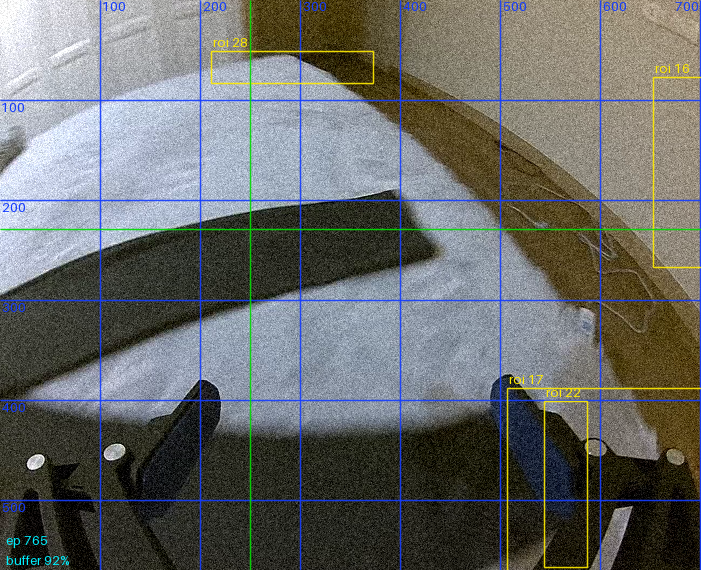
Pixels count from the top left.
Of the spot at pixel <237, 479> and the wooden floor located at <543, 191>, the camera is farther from the wooden floor located at <543, 191>.
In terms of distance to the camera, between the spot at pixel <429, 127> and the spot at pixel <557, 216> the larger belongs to the spot at pixel <429, 127>.
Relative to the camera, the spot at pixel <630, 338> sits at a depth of 0.80 m.
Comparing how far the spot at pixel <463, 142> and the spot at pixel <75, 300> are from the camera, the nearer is the spot at pixel <75, 300>.
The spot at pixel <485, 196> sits 1.24 m from the camera.
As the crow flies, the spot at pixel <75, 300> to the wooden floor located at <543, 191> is 1.61 m.
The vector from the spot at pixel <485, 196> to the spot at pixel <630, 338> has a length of 0.79 m.
